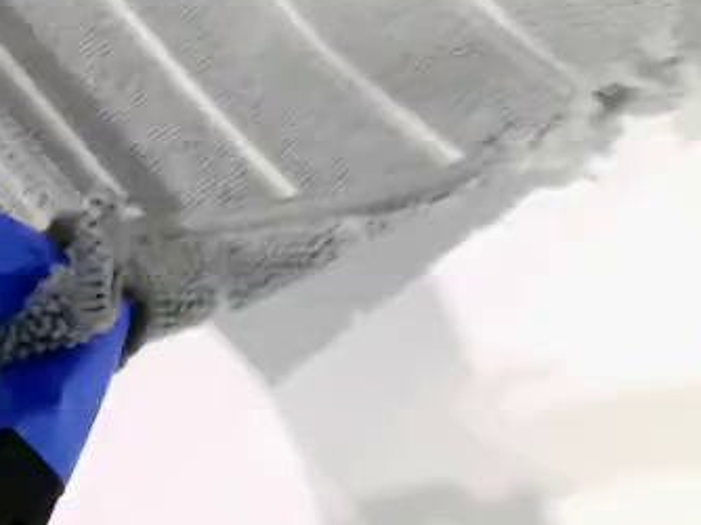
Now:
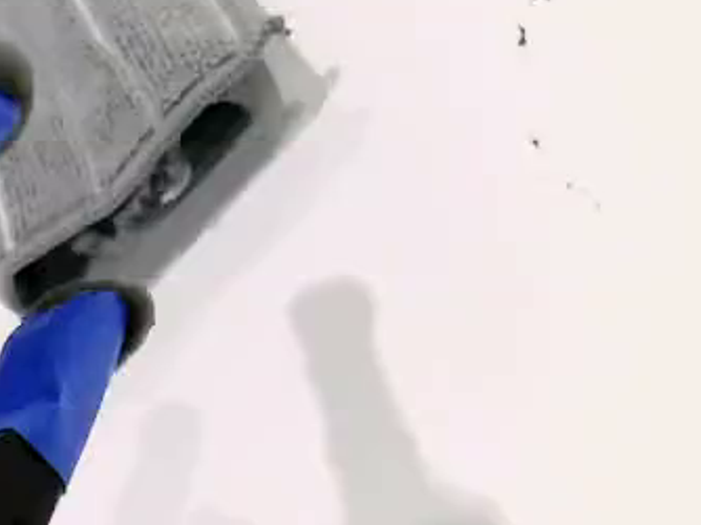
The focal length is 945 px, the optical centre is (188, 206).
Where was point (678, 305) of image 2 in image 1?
out of view
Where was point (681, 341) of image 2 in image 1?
out of view
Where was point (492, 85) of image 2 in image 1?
out of view
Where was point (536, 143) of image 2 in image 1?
out of view
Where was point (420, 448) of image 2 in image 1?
out of view
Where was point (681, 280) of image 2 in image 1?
out of view
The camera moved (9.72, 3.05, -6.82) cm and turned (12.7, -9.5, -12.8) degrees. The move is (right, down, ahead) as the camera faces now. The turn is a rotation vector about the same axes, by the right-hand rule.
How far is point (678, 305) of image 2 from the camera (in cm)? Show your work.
In image 1: out of view, so can't triangulate
Depth ≈ 16.5 cm
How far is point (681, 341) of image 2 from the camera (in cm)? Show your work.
In image 1: out of view, so can't triangulate
Depth ≈ 16.5 cm
